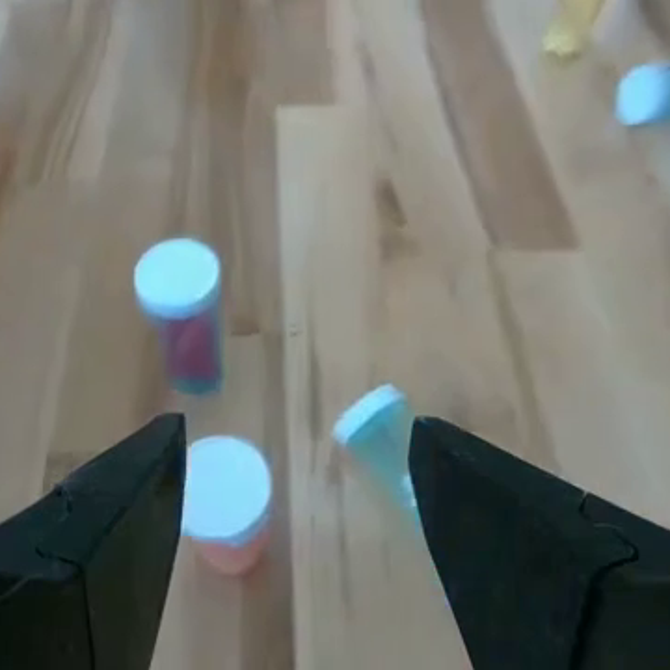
Straight-line range from the fingertips to the red bottle at [181, 311]: 0.085m.
Straight-line range from the fingertips to the pink bottle at [226, 501]: 0.047m.
Straight-line range from the fingertips to the teal bottle at [378, 432]: 0.101m.
